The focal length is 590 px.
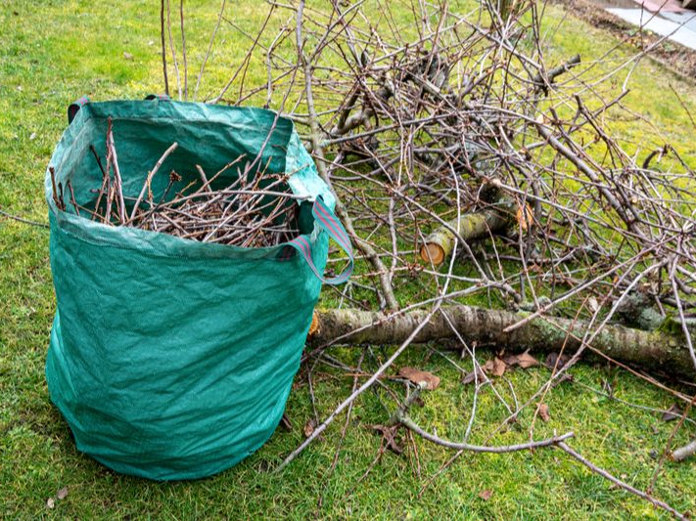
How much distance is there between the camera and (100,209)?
6.61ft

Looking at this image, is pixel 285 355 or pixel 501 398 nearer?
pixel 285 355

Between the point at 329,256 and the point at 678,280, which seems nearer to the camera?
the point at 678,280

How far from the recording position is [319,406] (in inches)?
87.0

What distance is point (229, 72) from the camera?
183 inches

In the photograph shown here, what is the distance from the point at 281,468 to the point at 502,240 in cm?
193

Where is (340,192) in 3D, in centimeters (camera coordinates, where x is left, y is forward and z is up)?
(4, 337, 39)

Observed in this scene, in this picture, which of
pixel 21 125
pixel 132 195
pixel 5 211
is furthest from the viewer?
pixel 21 125

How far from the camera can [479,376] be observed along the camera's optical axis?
246 cm

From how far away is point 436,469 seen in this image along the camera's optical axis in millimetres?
2058

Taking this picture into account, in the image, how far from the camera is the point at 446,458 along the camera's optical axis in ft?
6.90

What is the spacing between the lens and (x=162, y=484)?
1835 mm

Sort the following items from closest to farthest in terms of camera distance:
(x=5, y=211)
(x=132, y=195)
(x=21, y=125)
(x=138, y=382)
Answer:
1. (x=138, y=382)
2. (x=132, y=195)
3. (x=5, y=211)
4. (x=21, y=125)

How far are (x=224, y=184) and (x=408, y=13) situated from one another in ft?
17.4

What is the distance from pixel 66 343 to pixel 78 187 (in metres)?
0.58

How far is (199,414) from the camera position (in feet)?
5.58

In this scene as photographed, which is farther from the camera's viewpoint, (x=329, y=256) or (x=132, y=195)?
(x=329, y=256)

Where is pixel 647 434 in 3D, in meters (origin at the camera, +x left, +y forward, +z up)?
(-1.20, 2.37, -0.70)

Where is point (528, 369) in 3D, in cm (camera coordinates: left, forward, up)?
(-78, 256, -47)

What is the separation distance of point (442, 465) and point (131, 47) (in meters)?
4.16

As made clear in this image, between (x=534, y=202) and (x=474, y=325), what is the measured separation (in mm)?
890

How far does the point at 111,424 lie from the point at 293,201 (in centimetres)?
90

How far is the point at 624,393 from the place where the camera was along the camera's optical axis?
2540 mm
